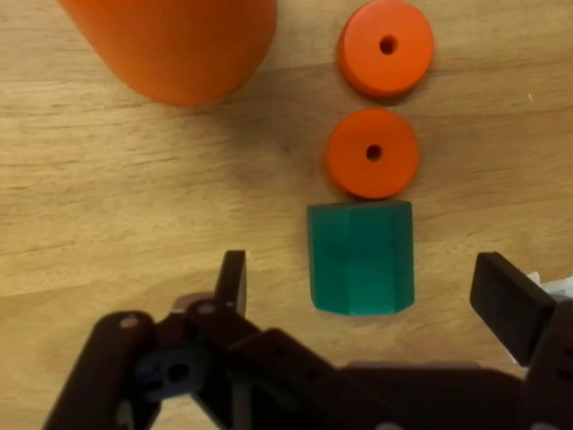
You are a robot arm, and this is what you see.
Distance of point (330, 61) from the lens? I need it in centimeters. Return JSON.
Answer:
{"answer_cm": 18.0}
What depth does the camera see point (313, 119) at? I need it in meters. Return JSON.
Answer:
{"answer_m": 0.182}
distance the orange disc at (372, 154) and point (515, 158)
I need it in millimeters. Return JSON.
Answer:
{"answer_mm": 62}
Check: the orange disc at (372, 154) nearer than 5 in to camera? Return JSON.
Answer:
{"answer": false}
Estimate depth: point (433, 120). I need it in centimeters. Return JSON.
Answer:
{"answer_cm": 18.4}
